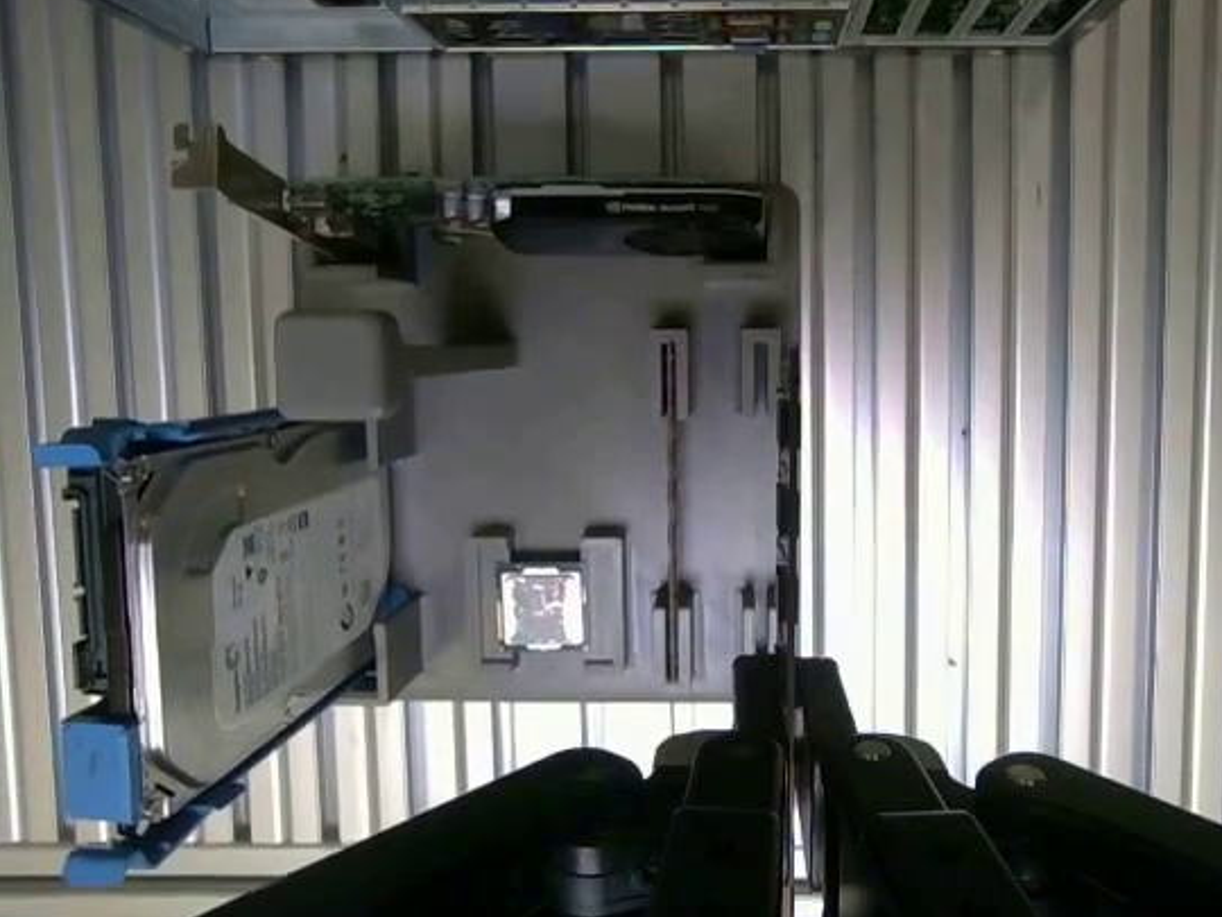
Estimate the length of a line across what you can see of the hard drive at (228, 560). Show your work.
Real span ≈ 10.0 cm
Opposite edges: (225, 776), (230, 434)
Span in the image = √((230 − 225)² + (776 − 434)²) = 342 px
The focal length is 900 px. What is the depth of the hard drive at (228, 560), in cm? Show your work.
Depth = focal length × real span ÷ span in the image = 900 × 10.0 ÷ 342 = 26.3 cm
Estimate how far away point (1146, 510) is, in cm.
37.7
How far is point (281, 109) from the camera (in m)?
0.367
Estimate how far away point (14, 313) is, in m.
0.377
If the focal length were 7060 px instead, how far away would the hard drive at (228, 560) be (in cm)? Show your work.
Depth = focal length × real span ÷ span in the image = 7060 × 10.0 ÷ 342 = 206.4 cm
